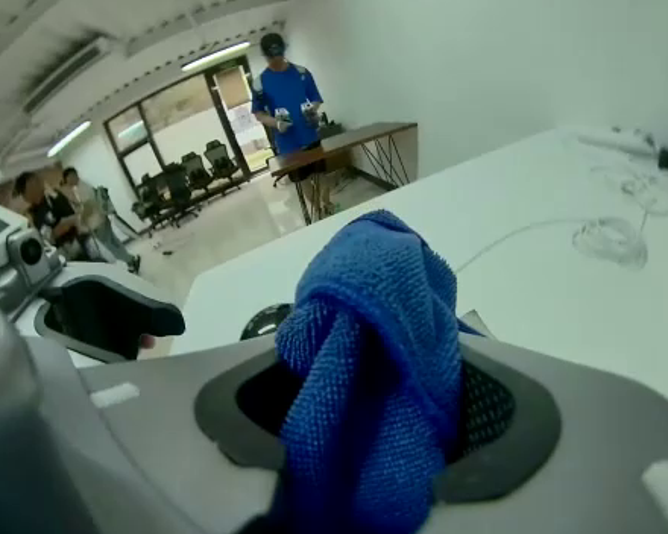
How far are the dome located at <264, 322> and the spot at pixel <504, 266> from each other in meters? 0.25 m
Does the spot at pixel <504, 266> lie beyond 0.51 m of the camera? No
From this vantage point, how far off is the spot at pixel <277, 94> in meters? 1.42 m
Work out whether the dome located at <264, 322> or the spot at pixel <255, 163> is the more distant one. The spot at pixel <255, 163>
What's the camera's distance to the spot at pixel <242, 103> in meters? 3.80 m
